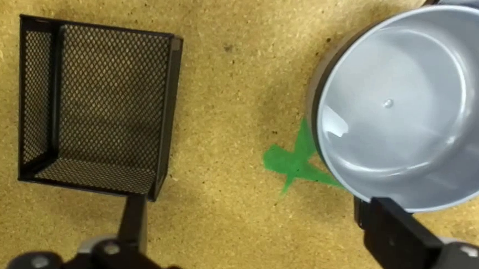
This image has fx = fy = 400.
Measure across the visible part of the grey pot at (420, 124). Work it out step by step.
Real span ≈ 12.8 cm
Opposite edges: (380, 23), (476, 195)
Apparent span = √((476 − 380)² + (195 − 23)²) = 197 px
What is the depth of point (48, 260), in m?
0.107
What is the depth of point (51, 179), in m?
0.286
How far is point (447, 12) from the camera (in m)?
0.231
